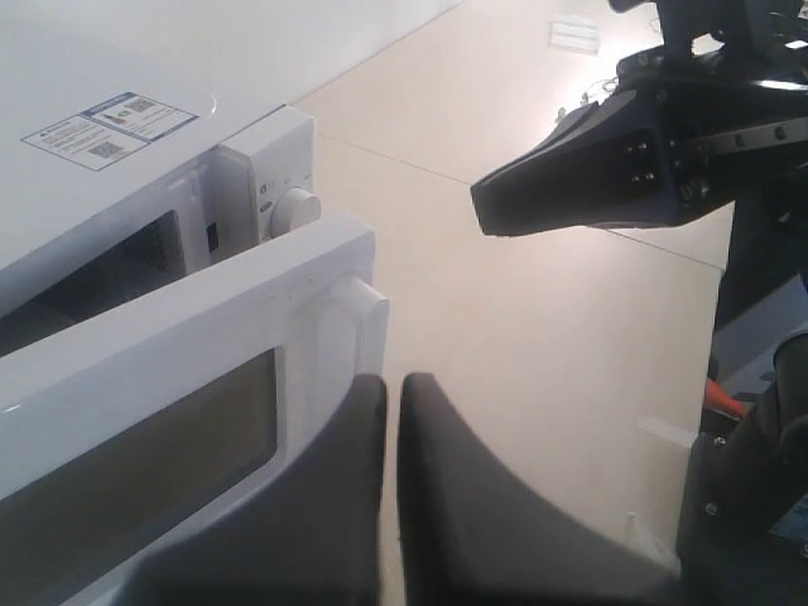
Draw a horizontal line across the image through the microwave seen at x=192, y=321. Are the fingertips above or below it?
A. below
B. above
A

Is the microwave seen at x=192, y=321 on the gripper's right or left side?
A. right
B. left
B

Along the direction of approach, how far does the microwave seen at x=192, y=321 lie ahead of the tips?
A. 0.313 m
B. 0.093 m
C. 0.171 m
C

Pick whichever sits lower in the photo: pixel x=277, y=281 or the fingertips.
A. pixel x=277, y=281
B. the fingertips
B

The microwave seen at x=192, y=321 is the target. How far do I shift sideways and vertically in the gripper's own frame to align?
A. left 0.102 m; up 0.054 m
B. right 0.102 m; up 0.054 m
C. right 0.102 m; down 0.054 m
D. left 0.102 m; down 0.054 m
D

